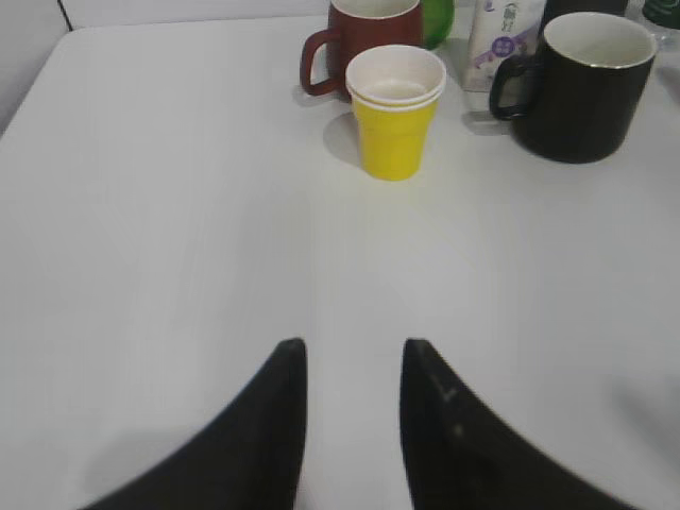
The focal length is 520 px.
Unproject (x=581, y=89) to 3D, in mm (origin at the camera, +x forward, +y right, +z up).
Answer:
(381, 175, 107)

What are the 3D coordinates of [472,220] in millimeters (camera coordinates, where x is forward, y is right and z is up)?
(387, 98, 13)

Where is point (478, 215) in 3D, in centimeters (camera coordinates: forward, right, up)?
(39.0, 10.3, 1.7)

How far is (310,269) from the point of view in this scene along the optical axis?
360mm

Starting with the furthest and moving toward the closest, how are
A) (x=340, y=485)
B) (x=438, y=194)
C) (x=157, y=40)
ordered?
(x=157, y=40) > (x=438, y=194) > (x=340, y=485)

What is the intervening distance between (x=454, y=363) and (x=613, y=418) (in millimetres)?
87

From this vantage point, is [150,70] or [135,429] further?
[150,70]

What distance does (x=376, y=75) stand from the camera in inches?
15.81

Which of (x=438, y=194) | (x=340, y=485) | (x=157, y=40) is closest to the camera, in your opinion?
(x=340, y=485)

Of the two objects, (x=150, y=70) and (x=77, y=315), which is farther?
(x=150, y=70)

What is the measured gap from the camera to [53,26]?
1.901 feet

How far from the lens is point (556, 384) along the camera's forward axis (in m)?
0.30

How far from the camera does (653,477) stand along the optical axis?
26.5cm

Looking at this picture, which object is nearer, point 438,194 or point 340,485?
point 340,485

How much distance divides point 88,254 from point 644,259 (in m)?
0.39

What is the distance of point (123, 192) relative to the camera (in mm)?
418

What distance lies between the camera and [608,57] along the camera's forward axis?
16.46 inches

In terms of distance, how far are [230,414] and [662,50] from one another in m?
0.60

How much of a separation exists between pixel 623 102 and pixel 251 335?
312 mm

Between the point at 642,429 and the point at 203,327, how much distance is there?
0.26 m

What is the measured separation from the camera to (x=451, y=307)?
336 mm

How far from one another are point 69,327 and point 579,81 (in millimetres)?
386

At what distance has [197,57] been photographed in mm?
553
